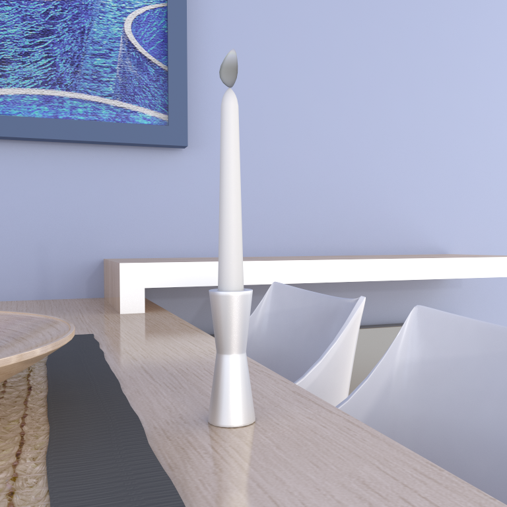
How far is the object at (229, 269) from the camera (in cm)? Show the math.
Endpoints: (232, 50), (232, 427)
Real size ≈ 35.3 cm
Size in the image = 427 - 50 = 377 px
Focal length ≈ 590 px
Depth = focal length × real size / size in the image = 590 × 35.3 / 377 = 55.2 cm
